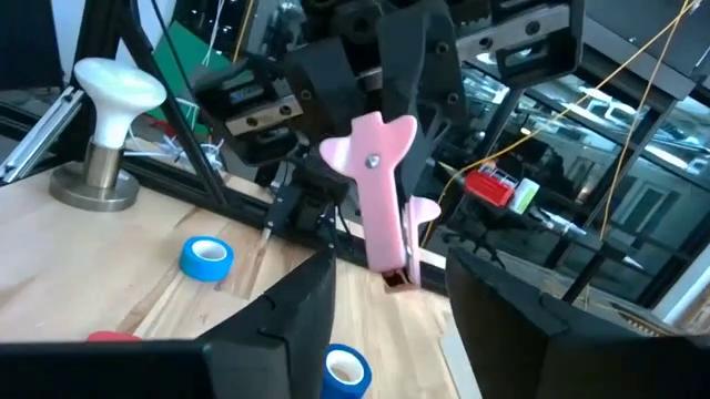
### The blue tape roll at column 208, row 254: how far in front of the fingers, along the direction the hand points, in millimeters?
292 millimeters.

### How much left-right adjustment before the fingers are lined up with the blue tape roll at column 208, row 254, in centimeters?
20 centimeters to the left.

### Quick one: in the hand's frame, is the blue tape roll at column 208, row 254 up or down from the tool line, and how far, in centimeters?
16 centimeters down.

